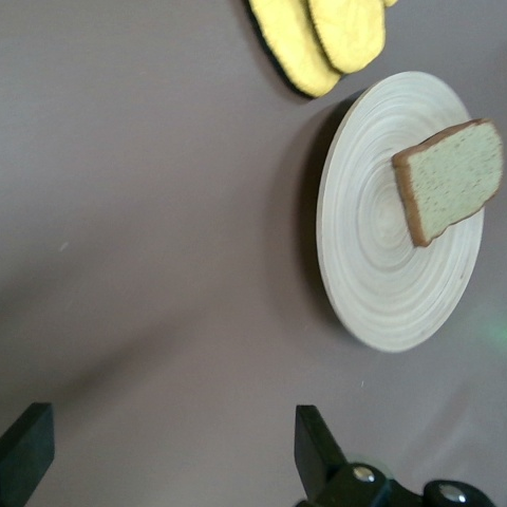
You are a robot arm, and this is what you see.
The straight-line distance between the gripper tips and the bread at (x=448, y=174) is 0.43 m.
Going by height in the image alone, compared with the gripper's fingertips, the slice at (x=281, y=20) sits higher.
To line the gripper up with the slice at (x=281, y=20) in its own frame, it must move 0.25 m up.
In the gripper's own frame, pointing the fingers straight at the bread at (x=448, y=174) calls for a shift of 0.28 m right and 0.13 m up.
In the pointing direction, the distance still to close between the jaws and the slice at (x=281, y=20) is 0.20 m.
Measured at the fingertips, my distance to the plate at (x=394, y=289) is 0.38 m.
